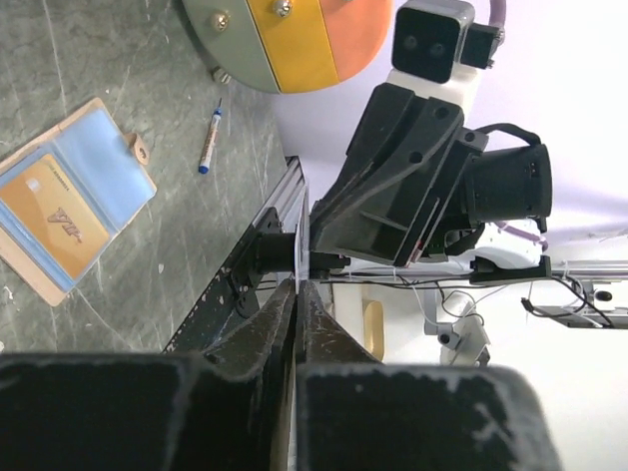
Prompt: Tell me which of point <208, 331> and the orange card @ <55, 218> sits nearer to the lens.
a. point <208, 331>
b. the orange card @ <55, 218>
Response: b. the orange card @ <55, 218>

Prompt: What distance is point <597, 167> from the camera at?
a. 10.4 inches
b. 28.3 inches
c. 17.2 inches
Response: b. 28.3 inches

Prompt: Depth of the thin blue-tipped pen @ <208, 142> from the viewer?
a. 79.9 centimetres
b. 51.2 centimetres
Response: b. 51.2 centimetres

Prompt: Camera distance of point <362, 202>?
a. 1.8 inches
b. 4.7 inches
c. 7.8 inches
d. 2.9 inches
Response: c. 7.8 inches

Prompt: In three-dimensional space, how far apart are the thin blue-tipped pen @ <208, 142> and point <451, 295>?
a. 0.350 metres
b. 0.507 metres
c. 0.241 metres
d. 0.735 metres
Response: d. 0.735 metres

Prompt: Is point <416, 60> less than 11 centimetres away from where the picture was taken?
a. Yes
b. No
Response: b. No

